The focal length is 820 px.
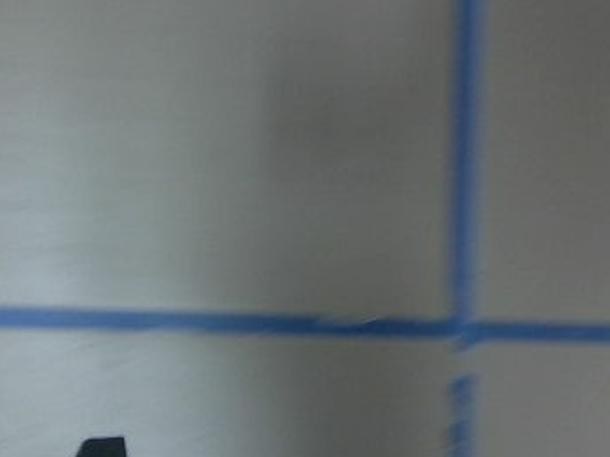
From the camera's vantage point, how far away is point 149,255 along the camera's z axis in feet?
1.207

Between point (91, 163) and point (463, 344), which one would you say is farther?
point (463, 344)

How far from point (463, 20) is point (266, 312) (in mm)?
158

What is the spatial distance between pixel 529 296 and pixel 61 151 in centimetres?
22.2

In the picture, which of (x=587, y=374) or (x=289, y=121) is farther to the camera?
(x=587, y=374)

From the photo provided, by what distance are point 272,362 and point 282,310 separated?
24 mm

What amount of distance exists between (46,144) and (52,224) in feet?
0.115

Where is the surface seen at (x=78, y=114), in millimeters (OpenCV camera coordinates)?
(-98, -49, 353)

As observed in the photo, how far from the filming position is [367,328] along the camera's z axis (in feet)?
1.257

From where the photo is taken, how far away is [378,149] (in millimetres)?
367

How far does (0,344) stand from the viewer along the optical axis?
0.370 m

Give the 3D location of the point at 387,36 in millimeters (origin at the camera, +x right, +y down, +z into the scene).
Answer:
(36, -85, 358)

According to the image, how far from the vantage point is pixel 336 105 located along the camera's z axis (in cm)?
36.2

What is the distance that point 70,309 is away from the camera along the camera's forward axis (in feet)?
1.212

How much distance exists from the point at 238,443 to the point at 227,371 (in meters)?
0.035

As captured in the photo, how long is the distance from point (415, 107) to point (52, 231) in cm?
17.0

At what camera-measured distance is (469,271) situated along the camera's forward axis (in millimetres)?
382

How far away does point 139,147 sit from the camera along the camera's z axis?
358 mm

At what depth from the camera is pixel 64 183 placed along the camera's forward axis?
1.175ft

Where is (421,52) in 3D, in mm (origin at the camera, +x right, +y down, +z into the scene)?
(52, -78, 360)

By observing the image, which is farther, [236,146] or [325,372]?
[325,372]
